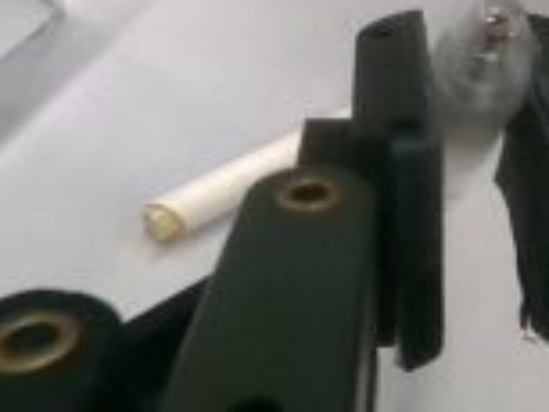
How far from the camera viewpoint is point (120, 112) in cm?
25.9

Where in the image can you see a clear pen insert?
[482, 48]

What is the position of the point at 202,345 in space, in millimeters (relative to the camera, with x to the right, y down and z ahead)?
(-5, 11, 63)

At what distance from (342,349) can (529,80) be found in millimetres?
50

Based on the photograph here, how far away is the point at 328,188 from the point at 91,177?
0.172m

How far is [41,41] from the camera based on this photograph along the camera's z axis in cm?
27.0

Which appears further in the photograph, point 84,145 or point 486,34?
point 84,145

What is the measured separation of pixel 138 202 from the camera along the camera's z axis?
242 millimetres

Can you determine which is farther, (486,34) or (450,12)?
(450,12)

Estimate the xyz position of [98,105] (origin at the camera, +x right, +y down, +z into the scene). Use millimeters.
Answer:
(-54, -32, 259)

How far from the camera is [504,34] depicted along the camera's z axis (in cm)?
9.0

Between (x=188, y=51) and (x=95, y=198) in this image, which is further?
(x=188, y=51)

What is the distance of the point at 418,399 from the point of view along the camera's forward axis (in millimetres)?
220

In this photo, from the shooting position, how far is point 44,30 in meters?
0.273

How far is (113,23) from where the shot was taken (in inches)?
11.02

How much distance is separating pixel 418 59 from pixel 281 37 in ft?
0.642

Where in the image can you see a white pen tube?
(227, 188)

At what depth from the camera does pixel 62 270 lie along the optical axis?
0.227 m

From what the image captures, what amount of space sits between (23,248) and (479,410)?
0.135 metres
